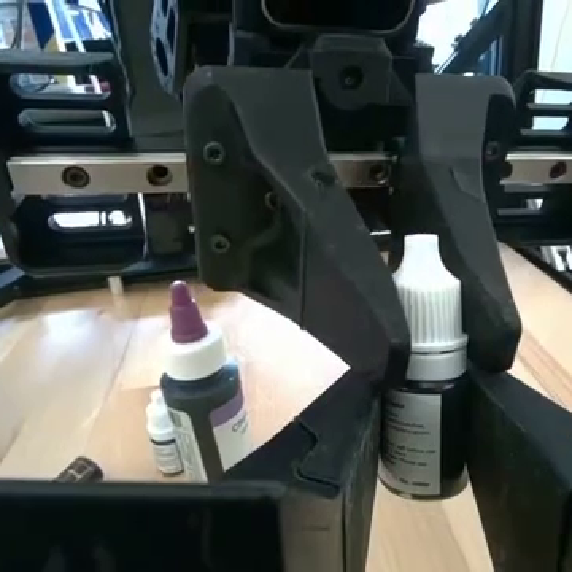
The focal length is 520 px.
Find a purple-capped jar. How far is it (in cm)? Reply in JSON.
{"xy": [202, 390], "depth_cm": 21.8}
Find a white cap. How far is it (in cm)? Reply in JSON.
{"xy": [428, 286], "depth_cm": 9.4}
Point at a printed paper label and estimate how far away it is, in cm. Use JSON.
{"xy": [410, 444], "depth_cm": 9.3}
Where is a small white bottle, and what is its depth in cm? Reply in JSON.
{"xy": [159, 447], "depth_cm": 26.9}
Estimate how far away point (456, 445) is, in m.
0.094
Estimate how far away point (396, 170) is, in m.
0.145
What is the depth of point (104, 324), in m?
0.439
